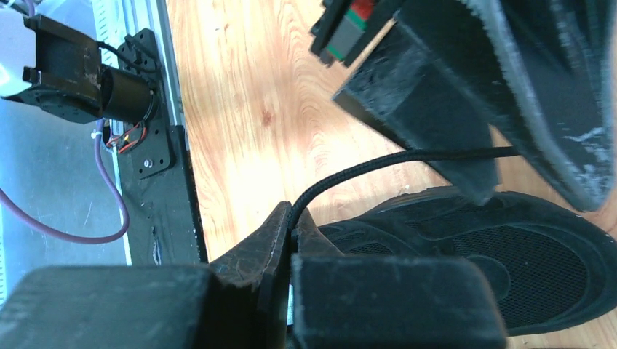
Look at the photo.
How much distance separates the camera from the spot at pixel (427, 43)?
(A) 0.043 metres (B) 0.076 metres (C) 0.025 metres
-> (B)
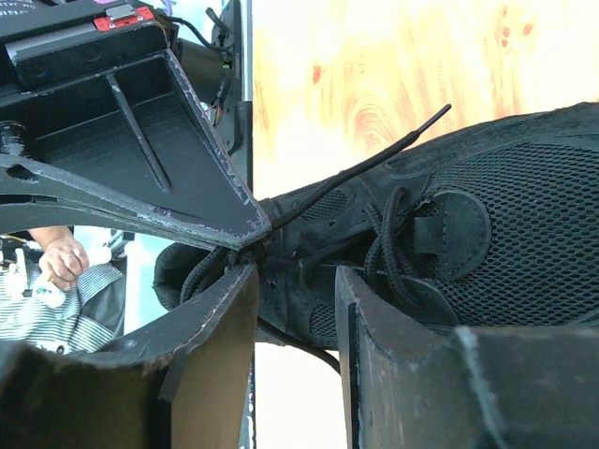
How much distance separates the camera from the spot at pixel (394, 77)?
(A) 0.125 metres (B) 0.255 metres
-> (B)
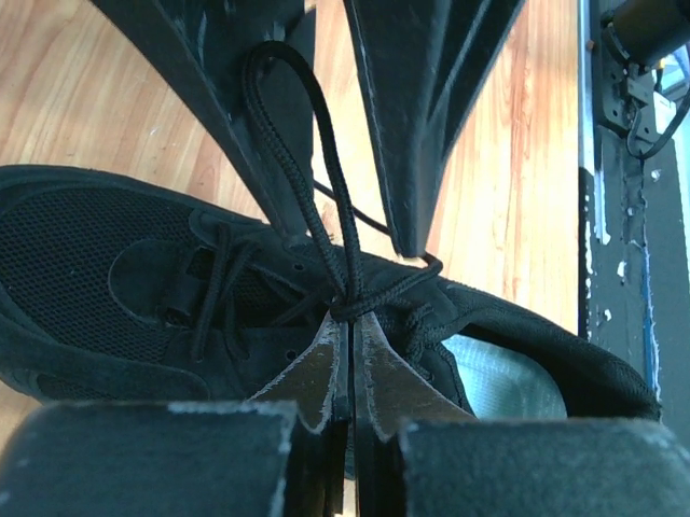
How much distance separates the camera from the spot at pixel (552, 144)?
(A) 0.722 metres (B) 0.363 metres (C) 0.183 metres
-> (B)
